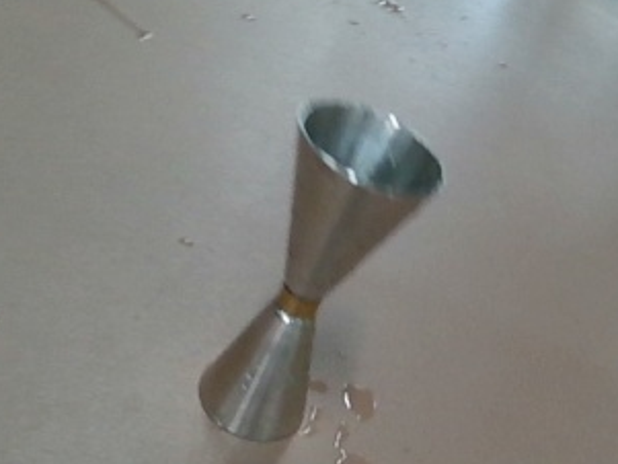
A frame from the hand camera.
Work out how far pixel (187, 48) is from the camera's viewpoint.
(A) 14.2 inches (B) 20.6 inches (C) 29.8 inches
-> (B)
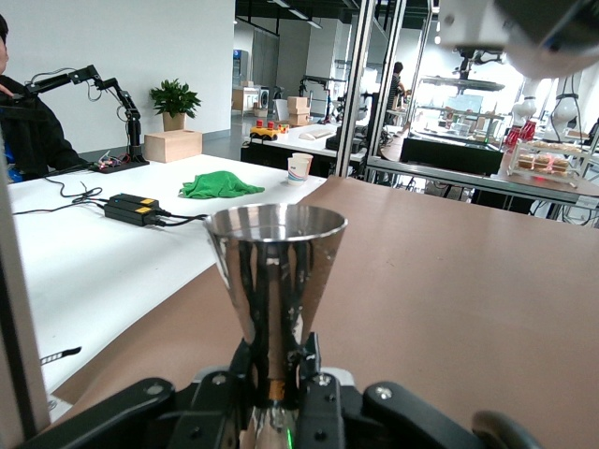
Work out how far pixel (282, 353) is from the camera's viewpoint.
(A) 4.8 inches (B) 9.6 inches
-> (A)
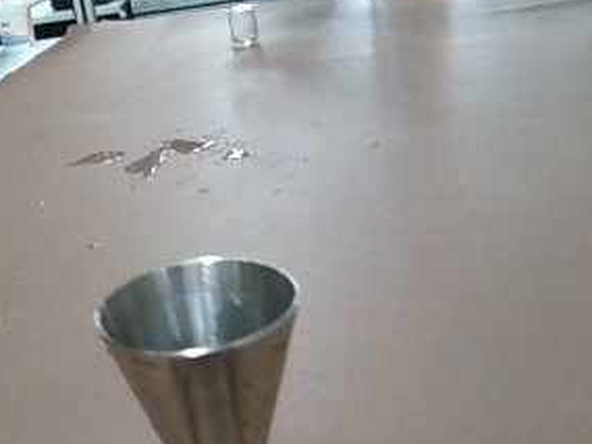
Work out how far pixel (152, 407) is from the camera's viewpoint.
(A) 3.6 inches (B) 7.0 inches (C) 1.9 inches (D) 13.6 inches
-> (B)
